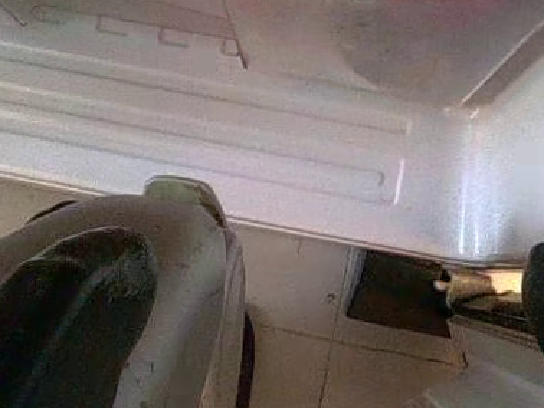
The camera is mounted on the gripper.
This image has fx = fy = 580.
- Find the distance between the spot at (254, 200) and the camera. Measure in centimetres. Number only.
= 42.9
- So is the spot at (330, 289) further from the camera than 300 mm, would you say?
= yes
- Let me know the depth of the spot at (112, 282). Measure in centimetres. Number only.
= 8.6
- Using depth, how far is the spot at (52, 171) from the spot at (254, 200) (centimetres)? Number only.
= 15.3
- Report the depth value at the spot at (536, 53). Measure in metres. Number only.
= 0.315
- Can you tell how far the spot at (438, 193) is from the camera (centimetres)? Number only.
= 40.4
